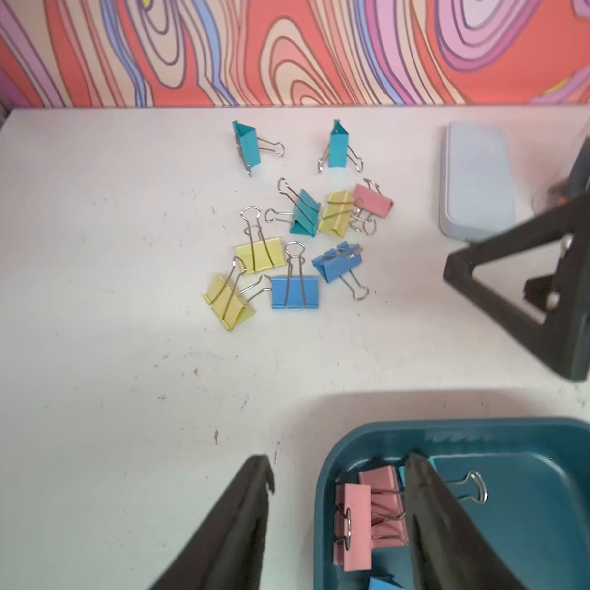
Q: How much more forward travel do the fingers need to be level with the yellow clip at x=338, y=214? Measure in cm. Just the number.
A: 33.7
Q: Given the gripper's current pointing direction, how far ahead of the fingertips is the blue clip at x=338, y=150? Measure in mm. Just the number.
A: 430
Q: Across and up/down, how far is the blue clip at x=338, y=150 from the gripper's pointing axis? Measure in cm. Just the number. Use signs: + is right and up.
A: (0.6, 4.3)
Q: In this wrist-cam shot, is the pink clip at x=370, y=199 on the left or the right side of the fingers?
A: right
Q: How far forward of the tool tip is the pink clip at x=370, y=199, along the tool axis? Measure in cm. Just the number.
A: 36.8
